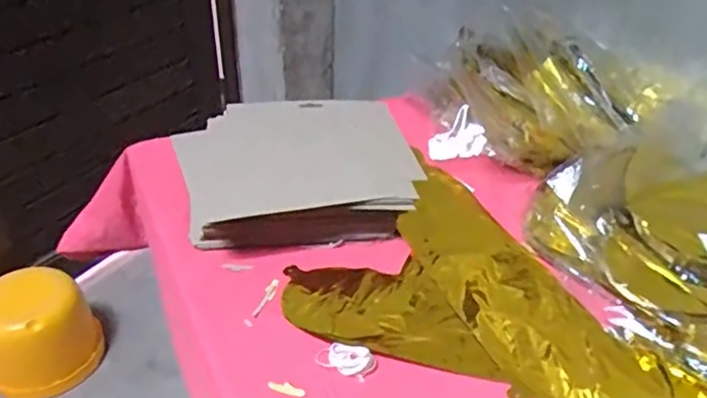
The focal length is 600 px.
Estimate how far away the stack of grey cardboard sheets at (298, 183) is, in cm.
64.1
